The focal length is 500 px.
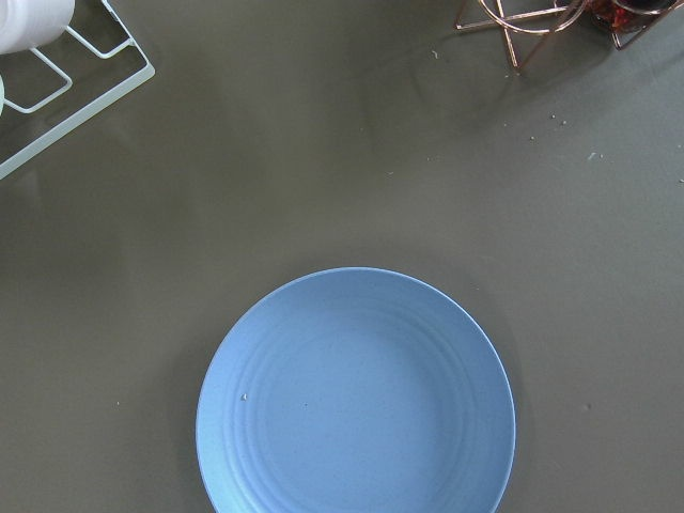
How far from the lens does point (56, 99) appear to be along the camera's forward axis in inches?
15.41

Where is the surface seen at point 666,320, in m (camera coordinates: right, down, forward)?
(0.255, 0.048, 0.390)

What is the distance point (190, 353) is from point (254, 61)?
23.6 cm

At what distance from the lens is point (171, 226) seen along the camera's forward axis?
387 mm

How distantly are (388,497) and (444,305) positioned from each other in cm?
14.9

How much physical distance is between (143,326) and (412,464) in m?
0.228

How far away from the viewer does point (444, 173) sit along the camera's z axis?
1.301ft

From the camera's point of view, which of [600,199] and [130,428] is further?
[600,199]

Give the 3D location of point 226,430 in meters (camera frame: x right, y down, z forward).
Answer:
(-0.084, 0.123, 0.358)

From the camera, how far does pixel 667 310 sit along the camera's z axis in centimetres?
39.0

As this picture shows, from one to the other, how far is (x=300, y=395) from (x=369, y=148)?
7.88 inches

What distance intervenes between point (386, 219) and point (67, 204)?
0.815 ft

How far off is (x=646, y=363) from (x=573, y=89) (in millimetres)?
227

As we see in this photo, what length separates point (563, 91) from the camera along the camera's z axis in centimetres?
40.5

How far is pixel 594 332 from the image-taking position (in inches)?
15.26

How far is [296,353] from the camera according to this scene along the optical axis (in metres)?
0.377

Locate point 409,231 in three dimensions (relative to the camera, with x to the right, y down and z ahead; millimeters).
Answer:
(53, -22, 392)

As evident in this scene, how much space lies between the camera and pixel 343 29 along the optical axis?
40.5 cm

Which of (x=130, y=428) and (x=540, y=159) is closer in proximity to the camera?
(x=130, y=428)

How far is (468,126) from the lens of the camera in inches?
15.77
